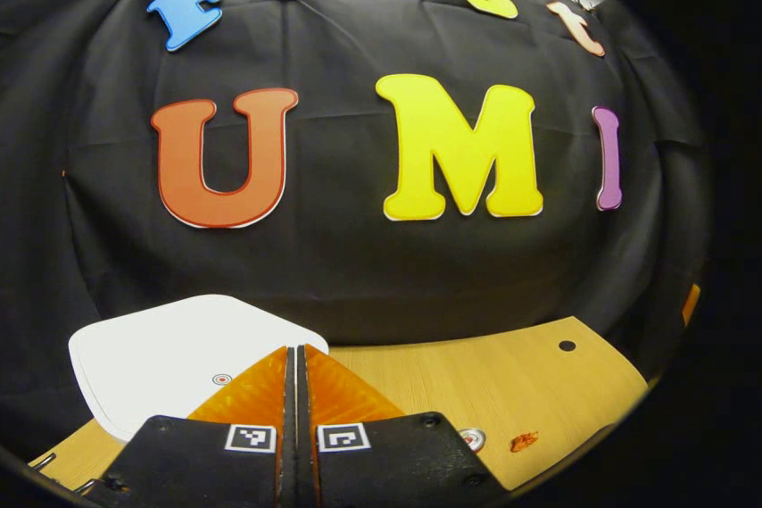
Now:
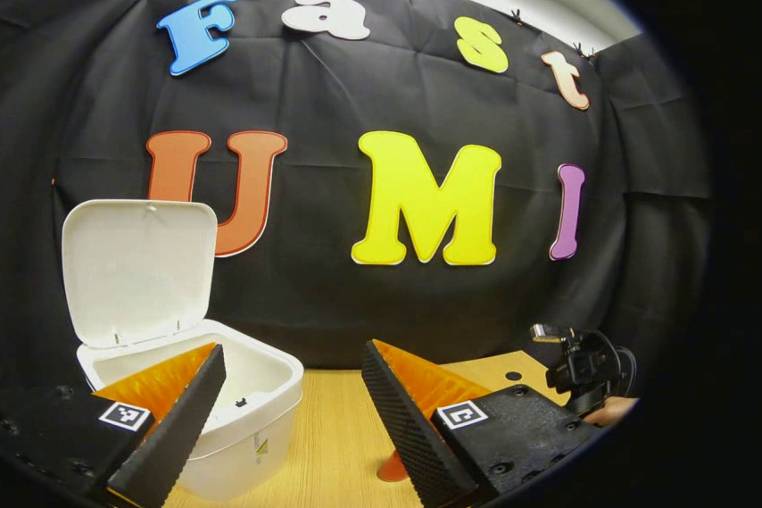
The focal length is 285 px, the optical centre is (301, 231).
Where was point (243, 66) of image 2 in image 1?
[240, 30]
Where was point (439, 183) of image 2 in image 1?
[472, 125]
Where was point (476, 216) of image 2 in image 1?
[517, 160]
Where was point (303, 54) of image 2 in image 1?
[302, 10]
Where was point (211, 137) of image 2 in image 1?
[216, 103]
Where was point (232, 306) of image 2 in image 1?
[258, 281]
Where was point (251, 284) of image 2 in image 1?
[275, 254]
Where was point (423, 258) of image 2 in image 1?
[465, 210]
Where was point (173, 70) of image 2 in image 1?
[169, 46]
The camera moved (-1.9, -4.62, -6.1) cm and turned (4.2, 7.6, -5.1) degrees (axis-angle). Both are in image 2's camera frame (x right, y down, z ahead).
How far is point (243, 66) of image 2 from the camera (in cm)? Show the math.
Same point in image 1: (240, 30)
Lens distortion: too large to triangulate
Depth by eye ≈ 54.1 cm
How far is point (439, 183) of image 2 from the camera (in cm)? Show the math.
Same point in image 1: (472, 125)
Lens distortion: too large to triangulate
Depth by eye ≈ 53.9 cm
